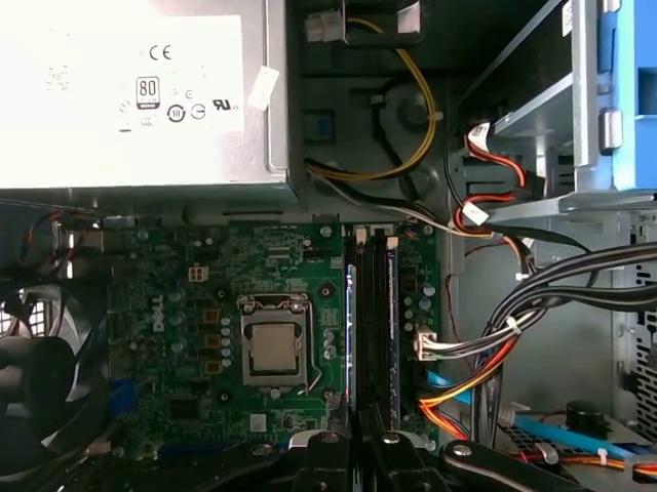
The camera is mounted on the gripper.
Which is closer: the surface at (558, 337), the surface at (596, 446)? Tell me briefly.
=> The surface at (596, 446) is closer to the camera.
Give me the range from the camera to the surface at (84, 288). (Unit: inches) Tell me briefly.
=> About 8.9 inches from the camera.
How far into the scene is the surface at (292, 410), counting from the camera, in inches? Tell me briefly.
=> The depth is 11.6 inches.
Kindly provide the distance between the surface at (416, 355) and the surface at (558, 337). (Unit: inches) Tell me briefly.
=> Around 4.8 inches, point to point.
Based on this photo, what's the distance between the surface at (596, 446) and the surface at (264, 464), in inches? Tell me briefly.
=> My estimate is 9.5 inches.
Report the depth value at the surface at (264, 464). (Unit: inches) Tell me briefly.
=> I'd estimate 3.8 inches.
